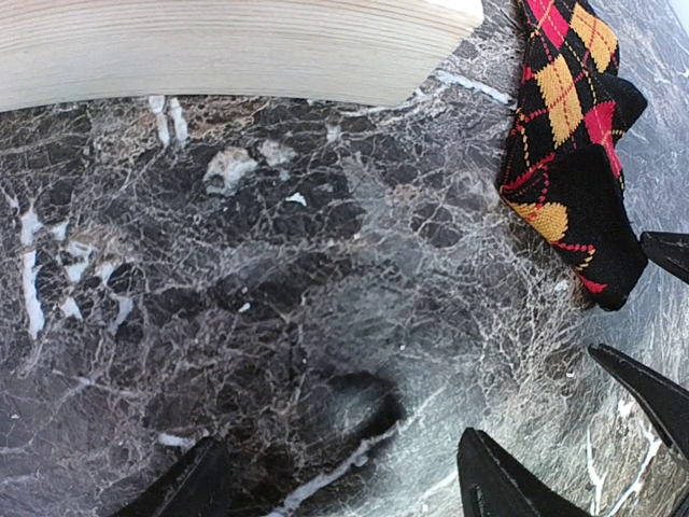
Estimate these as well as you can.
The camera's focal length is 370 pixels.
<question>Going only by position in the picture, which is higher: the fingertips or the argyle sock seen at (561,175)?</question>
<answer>the argyle sock seen at (561,175)</answer>
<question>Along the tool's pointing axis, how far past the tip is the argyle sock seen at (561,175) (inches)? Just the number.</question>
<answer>2.5</answer>
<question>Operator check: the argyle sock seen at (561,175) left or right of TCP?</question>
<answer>right</answer>
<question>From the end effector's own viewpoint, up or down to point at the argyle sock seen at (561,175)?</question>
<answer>up</answer>
